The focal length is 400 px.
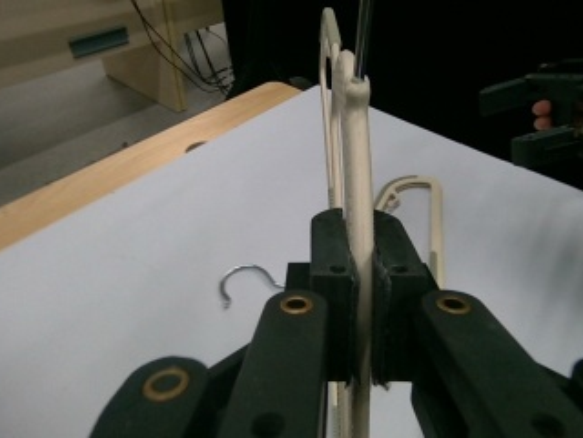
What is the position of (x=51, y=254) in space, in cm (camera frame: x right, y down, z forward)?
(-24.0, 3.6, 40.8)

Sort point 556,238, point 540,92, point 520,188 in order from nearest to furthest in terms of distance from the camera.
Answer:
point 540,92 < point 556,238 < point 520,188

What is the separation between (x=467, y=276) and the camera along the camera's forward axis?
15.51 inches

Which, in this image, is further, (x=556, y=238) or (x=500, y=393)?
(x=556, y=238)

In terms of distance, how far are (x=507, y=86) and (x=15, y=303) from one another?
0.486 m

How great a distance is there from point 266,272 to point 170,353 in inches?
4.43

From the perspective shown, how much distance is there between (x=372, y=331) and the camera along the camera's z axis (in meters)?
0.084

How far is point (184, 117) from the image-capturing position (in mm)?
1766

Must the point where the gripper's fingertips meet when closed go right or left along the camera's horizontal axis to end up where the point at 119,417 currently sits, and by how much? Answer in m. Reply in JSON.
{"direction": "left", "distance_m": 0.037}

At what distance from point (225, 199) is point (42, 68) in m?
1.205

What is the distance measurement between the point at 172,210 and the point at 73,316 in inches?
5.88

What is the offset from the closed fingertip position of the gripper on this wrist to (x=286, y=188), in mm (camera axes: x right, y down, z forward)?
(-20, -44, 375)

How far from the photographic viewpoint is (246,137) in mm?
566

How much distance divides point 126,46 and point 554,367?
63.86 inches

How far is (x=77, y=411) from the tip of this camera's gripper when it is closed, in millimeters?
289

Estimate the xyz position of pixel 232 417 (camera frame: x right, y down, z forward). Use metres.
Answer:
(-0.007, 0.023, 0.047)

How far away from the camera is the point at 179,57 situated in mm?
1650

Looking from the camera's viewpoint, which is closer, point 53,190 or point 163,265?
point 163,265

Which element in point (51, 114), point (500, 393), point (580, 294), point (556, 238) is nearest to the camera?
point (500, 393)

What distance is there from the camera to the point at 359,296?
85mm

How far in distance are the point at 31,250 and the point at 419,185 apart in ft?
1.447

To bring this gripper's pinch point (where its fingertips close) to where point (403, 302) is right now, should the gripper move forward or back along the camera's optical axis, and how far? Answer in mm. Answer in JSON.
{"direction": "back", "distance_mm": 37}

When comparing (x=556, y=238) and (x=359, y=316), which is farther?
(x=556, y=238)

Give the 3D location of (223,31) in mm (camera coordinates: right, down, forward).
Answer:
(-322, -890, 1896)

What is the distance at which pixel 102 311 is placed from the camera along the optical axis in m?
0.362

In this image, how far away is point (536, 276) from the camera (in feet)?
1.294

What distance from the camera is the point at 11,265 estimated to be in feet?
1.302
